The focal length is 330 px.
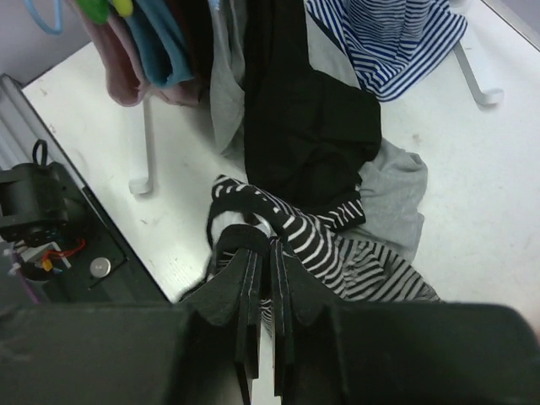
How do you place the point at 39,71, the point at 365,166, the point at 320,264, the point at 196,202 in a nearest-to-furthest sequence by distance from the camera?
1. the point at 320,264
2. the point at 365,166
3. the point at 196,202
4. the point at 39,71

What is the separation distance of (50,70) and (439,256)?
2.278 feet

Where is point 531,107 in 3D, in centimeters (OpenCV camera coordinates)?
(41.4, -14.8, 51.7)

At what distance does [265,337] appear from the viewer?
456mm

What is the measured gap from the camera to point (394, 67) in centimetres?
50.4

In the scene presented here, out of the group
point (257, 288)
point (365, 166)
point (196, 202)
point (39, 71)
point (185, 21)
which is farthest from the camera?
point (39, 71)

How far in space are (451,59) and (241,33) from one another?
39.3cm

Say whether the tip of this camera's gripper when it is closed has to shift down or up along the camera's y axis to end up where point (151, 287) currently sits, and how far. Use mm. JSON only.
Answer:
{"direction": "down", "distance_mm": 105}

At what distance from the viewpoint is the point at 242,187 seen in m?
0.171

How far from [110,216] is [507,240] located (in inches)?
23.16

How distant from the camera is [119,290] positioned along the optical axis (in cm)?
47.5

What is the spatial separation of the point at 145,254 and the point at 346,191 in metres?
0.301

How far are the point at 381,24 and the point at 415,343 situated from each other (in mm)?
511

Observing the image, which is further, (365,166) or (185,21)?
(365,166)

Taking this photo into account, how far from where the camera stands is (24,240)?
1.261 ft

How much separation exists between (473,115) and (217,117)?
0.402 meters

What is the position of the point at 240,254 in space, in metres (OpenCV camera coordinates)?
(-0.010, 0.019, 0.120)

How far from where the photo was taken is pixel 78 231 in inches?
18.54

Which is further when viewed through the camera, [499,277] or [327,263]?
[499,277]

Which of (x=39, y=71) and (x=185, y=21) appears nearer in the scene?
(x=185, y=21)

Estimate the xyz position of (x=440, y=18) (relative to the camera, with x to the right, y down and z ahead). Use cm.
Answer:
(26.4, -28.0, 50.3)

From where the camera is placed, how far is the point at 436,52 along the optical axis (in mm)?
520

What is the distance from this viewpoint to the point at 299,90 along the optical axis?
39.0 centimetres

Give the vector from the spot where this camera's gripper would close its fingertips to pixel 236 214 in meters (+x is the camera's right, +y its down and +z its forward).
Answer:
(-0.012, -0.012, 0.007)

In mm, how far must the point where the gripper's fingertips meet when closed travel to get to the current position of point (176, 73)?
246

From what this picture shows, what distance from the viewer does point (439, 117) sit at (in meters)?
0.518

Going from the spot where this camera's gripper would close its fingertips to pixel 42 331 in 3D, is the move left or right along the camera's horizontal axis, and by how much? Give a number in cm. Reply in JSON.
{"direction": "left", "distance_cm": 1.9}
